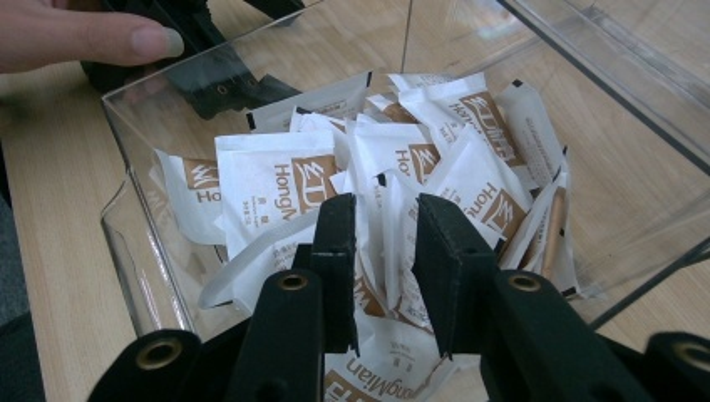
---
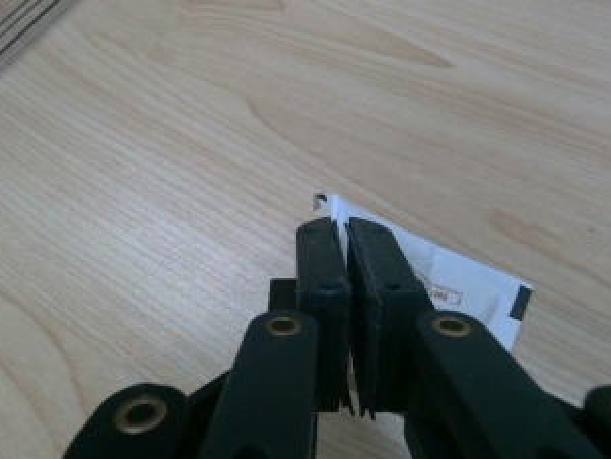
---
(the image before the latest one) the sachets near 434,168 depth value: 16.0 cm.
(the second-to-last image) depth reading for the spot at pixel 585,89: 25.2 cm.
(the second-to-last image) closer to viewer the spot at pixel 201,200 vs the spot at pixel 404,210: The spot at pixel 404,210.
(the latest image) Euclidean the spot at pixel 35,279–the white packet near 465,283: 12.4 cm.
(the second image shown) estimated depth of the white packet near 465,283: 10.8 cm.
